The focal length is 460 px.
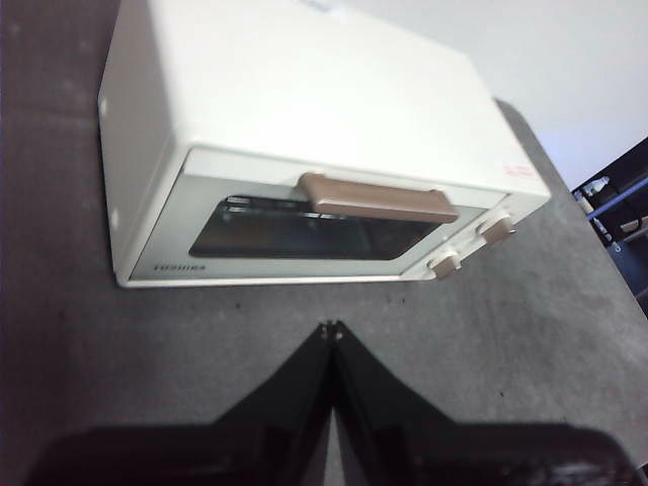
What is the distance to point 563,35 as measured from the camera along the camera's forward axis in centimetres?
97.7

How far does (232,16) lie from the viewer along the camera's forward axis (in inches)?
12.41

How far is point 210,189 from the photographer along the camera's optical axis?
281 mm

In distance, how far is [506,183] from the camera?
404mm

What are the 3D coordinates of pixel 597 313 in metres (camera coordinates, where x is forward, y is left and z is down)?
(0.798, -0.459, 0.120)

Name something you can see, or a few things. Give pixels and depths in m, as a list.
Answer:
- bar handle (377, 198): 0.310 m

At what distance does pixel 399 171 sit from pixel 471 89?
209 millimetres

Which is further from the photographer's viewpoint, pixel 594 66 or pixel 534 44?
pixel 594 66

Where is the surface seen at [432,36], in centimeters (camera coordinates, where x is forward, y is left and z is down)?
(88.6, -19.4, -39.7)

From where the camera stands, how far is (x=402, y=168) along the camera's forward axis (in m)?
0.327

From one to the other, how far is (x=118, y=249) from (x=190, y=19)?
171 mm

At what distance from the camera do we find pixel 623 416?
675 millimetres

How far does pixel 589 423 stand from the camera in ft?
2.052

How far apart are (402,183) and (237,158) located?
129mm

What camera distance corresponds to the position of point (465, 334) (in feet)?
1.923

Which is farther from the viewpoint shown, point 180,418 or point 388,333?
point 388,333

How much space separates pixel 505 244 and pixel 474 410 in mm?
326

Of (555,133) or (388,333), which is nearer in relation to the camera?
(388,333)
